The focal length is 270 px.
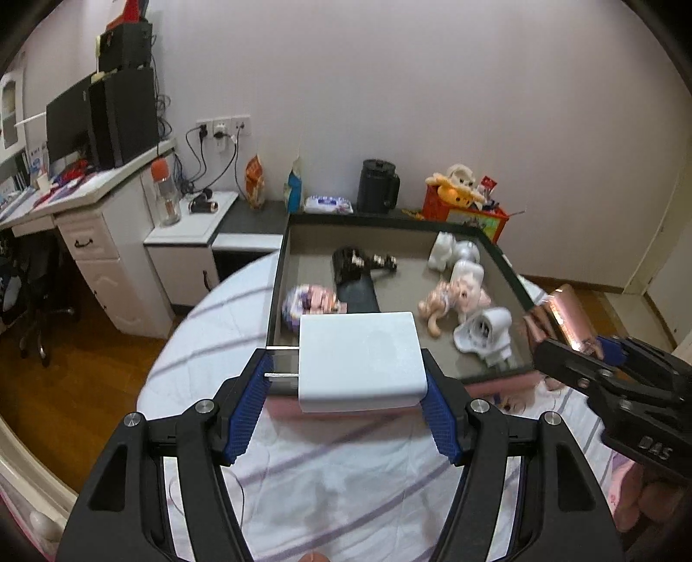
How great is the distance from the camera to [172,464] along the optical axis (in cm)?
14.6

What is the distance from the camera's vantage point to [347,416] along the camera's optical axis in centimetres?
20.2

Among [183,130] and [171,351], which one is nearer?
[171,351]

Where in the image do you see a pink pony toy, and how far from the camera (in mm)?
(454, 301), 262 mm

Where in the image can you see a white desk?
(99, 203)

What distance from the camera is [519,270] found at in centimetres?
142.7

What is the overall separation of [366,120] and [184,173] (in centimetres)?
83.3

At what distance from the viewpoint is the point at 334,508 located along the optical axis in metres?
0.144

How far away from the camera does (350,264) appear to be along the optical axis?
29.2cm

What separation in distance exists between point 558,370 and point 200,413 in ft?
0.532

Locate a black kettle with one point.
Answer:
(377, 186)

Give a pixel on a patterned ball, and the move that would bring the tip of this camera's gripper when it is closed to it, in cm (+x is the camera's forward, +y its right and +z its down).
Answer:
(309, 301), offset (13.0, -2.9, -1.8)

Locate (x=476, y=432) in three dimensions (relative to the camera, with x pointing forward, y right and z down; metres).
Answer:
(0.063, 0.041, 0.044)

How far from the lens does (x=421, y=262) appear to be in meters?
0.360

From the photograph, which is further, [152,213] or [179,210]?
[179,210]

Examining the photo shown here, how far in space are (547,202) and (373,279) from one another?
4.626ft

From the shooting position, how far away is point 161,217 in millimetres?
847

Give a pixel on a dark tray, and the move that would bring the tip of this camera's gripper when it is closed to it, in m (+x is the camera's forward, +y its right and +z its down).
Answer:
(277, 285), offset (0.111, -0.057, -0.034)

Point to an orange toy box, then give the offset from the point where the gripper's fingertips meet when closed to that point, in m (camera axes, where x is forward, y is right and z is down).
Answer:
(465, 211), offset (0.779, 0.479, -0.312)

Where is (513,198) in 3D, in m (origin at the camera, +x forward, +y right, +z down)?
(1.094, 0.885, -0.438)

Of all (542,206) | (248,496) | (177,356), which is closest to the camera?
(248,496)

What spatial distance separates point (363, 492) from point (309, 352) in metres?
0.147

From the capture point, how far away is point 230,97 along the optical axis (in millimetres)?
804
